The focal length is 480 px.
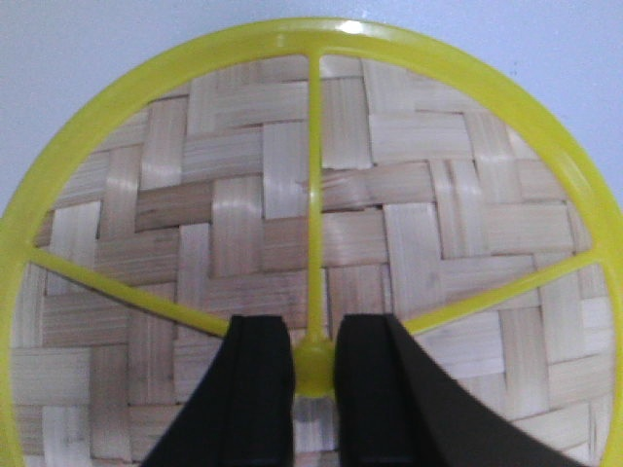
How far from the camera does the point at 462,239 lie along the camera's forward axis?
0.172 meters

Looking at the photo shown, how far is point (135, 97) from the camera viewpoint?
0.187 meters

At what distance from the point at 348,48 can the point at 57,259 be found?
13.2cm

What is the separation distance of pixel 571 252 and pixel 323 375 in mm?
107

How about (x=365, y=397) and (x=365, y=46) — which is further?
(x=365, y=46)

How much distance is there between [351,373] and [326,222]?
8.2 cm

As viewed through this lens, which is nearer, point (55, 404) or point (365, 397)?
point (365, 397)

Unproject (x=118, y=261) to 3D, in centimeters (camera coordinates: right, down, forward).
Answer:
(-6.8, 1.4, 17.1)

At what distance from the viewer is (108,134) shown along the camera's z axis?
187 millimetres

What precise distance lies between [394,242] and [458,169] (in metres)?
0.036

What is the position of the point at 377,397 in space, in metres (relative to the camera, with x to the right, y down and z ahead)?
(0.013, 0.033, 0.089)

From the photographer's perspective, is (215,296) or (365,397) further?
(215,296)

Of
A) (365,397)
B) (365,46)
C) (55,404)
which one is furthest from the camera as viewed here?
(365,46)

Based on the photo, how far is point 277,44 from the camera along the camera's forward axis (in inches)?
7.30

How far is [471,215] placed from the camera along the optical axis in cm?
17.3

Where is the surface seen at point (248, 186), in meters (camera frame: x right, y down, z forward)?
(-0.022, -0.013, 0.175)

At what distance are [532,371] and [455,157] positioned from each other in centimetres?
7.9

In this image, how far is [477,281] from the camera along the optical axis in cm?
17.0

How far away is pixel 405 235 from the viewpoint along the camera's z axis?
171 millimetres

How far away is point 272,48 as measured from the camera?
0.610 feet

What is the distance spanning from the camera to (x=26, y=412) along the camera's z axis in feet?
0.534

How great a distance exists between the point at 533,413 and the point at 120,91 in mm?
190

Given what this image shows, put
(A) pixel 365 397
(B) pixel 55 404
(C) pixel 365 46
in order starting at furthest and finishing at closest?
(C) pixel 365 46, (B) pixel 55 404, (A) pixel 365 397
